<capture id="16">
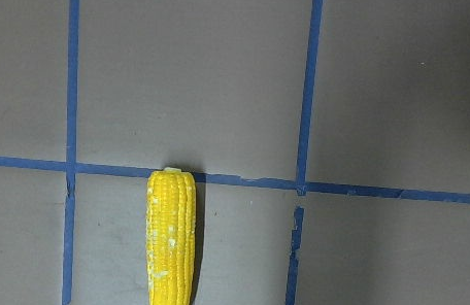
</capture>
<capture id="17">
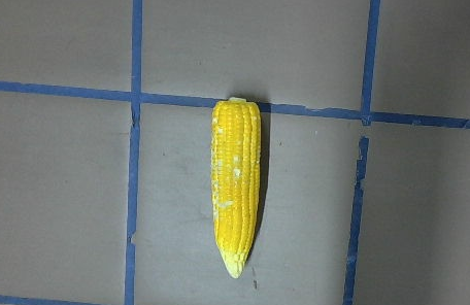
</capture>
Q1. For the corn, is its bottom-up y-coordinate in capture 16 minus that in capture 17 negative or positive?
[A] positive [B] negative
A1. B

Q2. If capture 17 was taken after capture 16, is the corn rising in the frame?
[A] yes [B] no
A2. A

